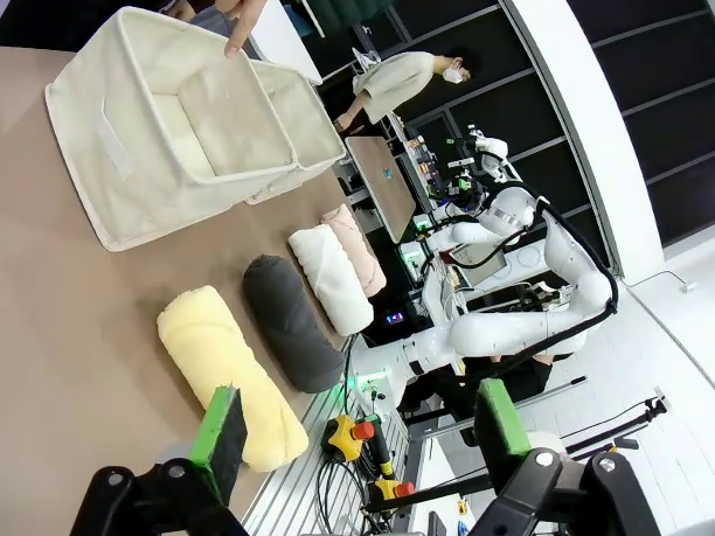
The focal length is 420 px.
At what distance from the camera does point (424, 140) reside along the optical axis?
4021 mm

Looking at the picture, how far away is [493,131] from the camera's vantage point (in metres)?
3.92

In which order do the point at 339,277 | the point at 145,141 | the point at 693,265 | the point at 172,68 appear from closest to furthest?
1. the point at 145,141
2. the point at 172,68
3. the point at 339,277
4. the point at 693,265

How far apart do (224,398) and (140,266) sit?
0.35m

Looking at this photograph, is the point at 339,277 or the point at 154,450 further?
the point at 339,277

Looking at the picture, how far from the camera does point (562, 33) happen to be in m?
3.30

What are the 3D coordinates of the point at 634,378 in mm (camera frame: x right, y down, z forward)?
(2178, 858, 2748)

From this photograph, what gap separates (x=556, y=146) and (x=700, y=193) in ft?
6.14

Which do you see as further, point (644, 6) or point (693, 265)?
point (693, 265)

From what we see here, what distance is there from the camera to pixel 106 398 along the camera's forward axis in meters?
0.32

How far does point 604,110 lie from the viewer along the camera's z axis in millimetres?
3495

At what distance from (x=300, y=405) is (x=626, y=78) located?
4416mm

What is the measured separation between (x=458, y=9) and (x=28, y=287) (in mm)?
4232

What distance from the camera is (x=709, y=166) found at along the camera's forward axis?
343.9cm

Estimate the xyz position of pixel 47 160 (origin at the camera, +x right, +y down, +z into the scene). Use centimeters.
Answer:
(-31.4, -11.1, 33.9)

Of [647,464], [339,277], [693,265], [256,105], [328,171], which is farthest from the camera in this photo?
[693,265]

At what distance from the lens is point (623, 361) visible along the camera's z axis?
9.835 ft

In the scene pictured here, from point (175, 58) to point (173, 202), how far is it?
0.27m

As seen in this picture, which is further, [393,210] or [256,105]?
[393,210]

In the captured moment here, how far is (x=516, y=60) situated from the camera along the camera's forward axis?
357.6cm

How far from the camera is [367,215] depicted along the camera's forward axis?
2.65 meters

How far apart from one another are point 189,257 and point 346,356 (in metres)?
0.69

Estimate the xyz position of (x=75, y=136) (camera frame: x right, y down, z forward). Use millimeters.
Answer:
(-288, -137, 352)
